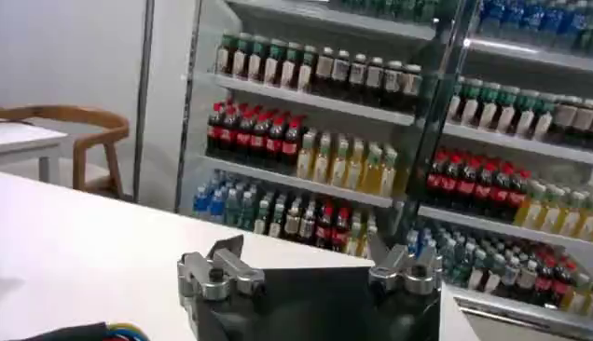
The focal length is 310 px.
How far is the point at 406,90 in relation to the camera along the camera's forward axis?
4.167 feet

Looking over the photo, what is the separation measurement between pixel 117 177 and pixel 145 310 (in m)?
1.427

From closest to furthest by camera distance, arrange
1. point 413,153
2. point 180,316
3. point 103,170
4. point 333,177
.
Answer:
point 180,316
point 413,153
point 333,177
point 103,170

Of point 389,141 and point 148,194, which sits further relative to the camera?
point 148,194

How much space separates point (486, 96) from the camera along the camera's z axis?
1.244 meters

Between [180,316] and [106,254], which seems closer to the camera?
[180,316]

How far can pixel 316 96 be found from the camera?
50.70 inches

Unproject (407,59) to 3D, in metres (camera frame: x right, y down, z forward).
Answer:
(0.554, -0.552, 1.530)

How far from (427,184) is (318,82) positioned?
640mm

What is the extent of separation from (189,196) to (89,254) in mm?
1036

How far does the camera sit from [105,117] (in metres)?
1.748

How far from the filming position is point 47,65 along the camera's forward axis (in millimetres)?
2070

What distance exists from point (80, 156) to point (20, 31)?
141.9 cm

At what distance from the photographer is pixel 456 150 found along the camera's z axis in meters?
1.490

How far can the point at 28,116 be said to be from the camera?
62.10 inches

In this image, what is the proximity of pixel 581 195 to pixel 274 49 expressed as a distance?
4.704 ft

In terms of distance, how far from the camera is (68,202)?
62.3 cm

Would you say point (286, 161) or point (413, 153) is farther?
point (286, 161)

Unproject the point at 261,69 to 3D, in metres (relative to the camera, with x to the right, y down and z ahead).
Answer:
(-0.150, -0.435, 1.338)

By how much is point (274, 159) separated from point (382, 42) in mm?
773

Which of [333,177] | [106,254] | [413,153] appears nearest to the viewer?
[106,254]

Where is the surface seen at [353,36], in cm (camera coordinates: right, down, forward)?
(28.1, -65.3, 151.3)

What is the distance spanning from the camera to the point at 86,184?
1460 millimetres
